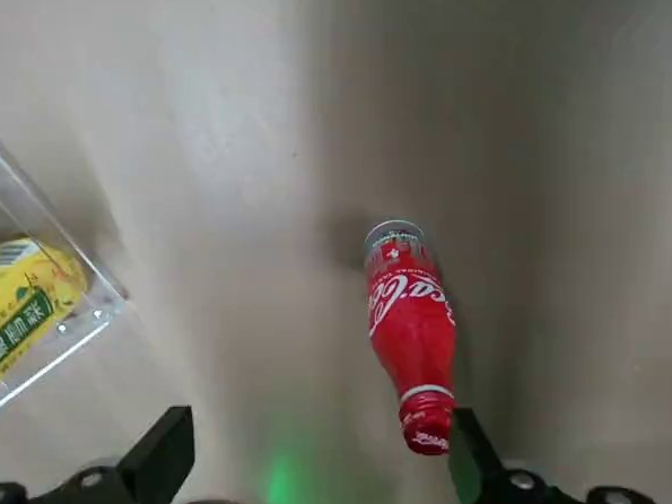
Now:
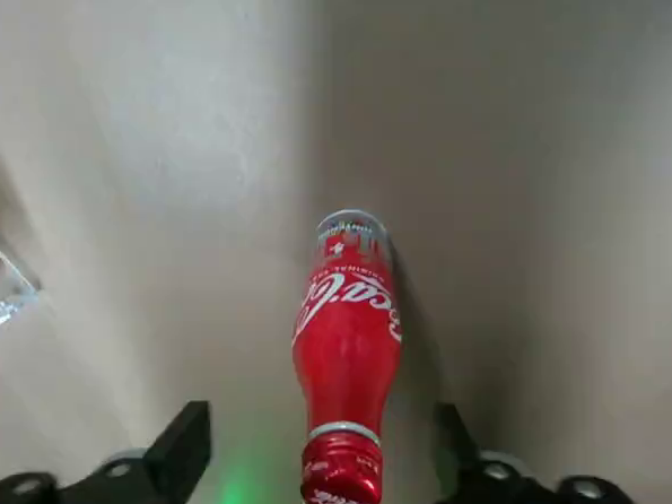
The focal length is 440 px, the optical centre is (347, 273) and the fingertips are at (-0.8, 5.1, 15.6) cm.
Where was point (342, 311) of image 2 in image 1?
[411, 304]
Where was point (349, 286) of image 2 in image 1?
[413, 284]
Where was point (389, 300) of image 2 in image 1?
[442, 294]
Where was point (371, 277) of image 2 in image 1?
[426, 277]
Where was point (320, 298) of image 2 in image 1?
[391, 296]
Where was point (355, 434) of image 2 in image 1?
[437, 392]
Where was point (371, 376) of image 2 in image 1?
[439, 352]
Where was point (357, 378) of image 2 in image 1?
[429, 353]
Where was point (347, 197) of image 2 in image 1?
[388, 210]
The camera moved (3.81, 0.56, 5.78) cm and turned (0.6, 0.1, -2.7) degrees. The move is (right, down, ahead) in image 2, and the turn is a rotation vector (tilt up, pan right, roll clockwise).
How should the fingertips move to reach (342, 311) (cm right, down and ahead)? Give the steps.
Match in image 1: (411, 304)
Lens distortion: small
With the camera's turn undone = (411, 304) rotated by (-0.6, -0.1, 2.7) degrees = (409, 312)
Shift in x = 409 − 342 = 67 px
Pixels from centre = 409 − 347 = 62 px
Depth = (focal length × move right − pixels from centre × move ahead) / shift = (440 × 3.81 − 62 × 5.78) / 67 = (1676.4 − 358.36) / 67 = 1318.04 / 67 = 19.7 cm
Right of the camera = (x − centre x) × depth / focal length = (342 − 347) × 19.7 / 440 = -0.2 cm
Down from the camera = (y − centre y) × depth / focal length = (311 − 273) × 19.7 / 440 = 1.7 cm
Offset = (right, down, depth) − fingertips = (-0.2, 1.7, 19.7) − (-0.8, 5.1, 15.6) = (0.6, -3.4, 4.1) cm
Would closing now pinch that exact spot? no
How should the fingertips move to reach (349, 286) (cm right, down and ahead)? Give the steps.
Match in image 1: (413, 284)
Lens distortion: small
With the camera's turn undone = (413, 284) rotated by (-0.6, -0.1, 2.7) degrees = (412, 292)
Shift in x = 412 − 349 = 63 px
Pixels from centre = 412 − 347 = 65 px
Depth = (focal length × move right − pixels from centre × move ahead) / shift = (440 × 3.81 − 65 × 5.78) / 63 = (1676.4 − 375.7) / 63 = 1300.7 / 63 = 20.6 cm
Right of the camera = (x − centre x) × depth / focal length = (349 − 347) × 20.6 / 440 = 0.1 cm
Down from the camera = (y − centre y) × depth / focal length = (286 − 273) × 20.6 / 440 = 0.6 cm
Offset = (right, down, depth) − fingertips = (0.1, 0.6, 20.6) − (-0.8, 5.1, 15.6) = (0.9, -4.5, 5.0) cm
Would closing now pinch that exact spot? no
